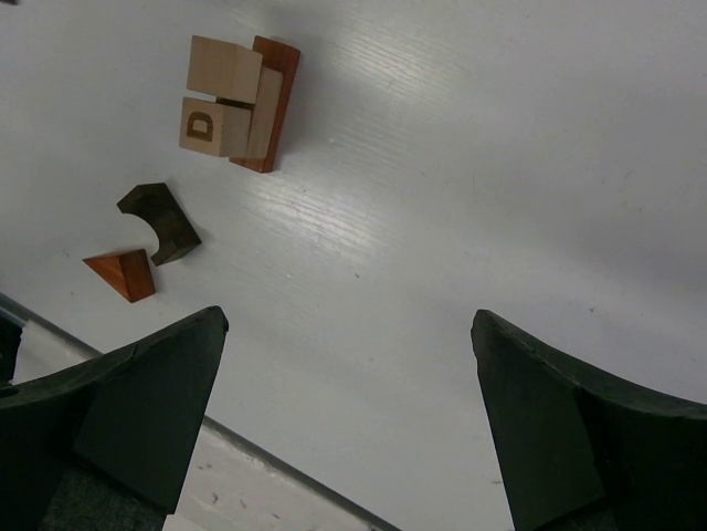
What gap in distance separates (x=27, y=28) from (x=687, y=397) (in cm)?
58.3

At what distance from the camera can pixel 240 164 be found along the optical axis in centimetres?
32.3

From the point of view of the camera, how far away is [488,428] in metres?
0.330

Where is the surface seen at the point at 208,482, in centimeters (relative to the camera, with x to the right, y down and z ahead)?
(-15.2, 21.6, 42.4)

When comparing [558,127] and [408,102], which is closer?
[558,127]

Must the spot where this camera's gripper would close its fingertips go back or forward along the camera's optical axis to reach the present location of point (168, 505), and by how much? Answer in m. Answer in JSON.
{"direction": "back", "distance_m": 0.040}

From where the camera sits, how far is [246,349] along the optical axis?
0.378m

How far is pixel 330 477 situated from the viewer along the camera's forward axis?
38.5 centimetres

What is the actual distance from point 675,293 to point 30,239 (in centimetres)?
54.9

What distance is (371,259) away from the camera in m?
0.325

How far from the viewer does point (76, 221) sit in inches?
15.73

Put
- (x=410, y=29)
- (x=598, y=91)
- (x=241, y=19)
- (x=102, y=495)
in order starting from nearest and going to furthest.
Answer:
(x=102, y=495), (x=598, y=91), (x=410, y=29), (x=241, y=19)

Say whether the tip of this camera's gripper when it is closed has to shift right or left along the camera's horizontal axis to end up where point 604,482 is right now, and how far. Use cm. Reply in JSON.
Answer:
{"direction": "right", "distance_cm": 4.3}

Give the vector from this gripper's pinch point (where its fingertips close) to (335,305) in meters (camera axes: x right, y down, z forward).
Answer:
(-0.016, 0.015, 0.194)

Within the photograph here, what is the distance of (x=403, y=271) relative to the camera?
0.320 meters

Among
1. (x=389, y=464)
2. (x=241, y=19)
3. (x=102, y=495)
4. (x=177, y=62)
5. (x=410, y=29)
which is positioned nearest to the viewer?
(x=102, y=495)

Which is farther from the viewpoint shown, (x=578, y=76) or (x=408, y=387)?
(x=408, y=387)

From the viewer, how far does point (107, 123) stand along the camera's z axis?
1.194ft

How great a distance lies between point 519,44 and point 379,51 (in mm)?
89

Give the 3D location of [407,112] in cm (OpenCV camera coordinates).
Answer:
(3.0, -10.2, 29.3)

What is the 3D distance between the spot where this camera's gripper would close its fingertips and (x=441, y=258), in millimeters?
173

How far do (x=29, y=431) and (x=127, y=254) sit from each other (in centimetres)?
34.1

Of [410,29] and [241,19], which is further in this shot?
[241,19]

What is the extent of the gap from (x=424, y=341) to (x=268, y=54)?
0.764 feet

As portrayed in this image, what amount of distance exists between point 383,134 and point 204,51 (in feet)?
0.402

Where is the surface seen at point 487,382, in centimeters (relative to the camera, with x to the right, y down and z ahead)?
(3.8, 3.6, 13.0)

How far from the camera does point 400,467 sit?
361 millimetres
